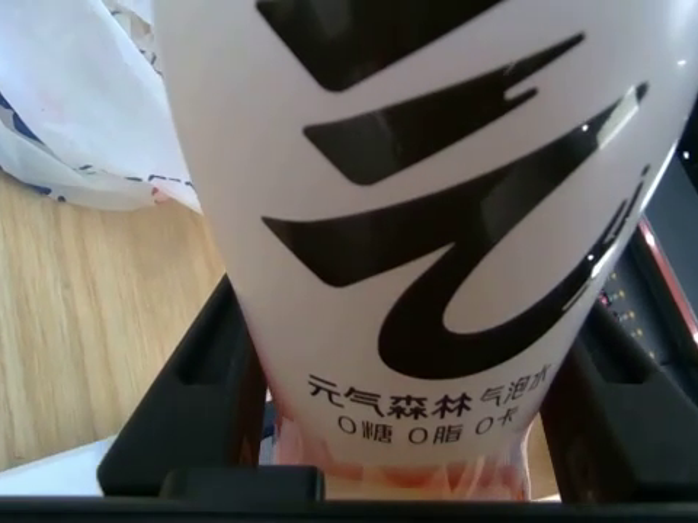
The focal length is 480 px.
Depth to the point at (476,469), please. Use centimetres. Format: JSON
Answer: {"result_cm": 8.7}
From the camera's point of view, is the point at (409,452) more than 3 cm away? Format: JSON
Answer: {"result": true}
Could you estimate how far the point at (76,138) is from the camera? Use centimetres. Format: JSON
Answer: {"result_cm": 16.8}
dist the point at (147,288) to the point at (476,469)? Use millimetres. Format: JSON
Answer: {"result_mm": 185}
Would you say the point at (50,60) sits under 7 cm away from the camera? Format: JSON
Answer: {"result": false}
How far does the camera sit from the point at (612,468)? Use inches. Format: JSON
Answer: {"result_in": 2.7}
